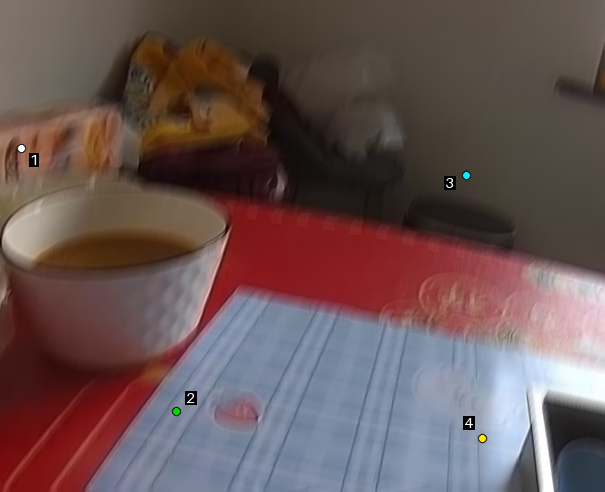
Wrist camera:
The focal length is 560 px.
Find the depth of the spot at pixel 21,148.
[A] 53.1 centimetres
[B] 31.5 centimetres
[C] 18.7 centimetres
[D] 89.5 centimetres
A

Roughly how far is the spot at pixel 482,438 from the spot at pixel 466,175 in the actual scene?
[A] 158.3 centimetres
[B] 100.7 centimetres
B

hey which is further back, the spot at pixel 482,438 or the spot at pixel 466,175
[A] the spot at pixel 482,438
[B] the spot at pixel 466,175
B

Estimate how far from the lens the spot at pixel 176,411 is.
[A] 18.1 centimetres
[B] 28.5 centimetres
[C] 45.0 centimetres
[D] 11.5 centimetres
B

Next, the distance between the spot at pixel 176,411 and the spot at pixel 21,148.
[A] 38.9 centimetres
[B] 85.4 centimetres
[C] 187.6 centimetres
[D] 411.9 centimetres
A

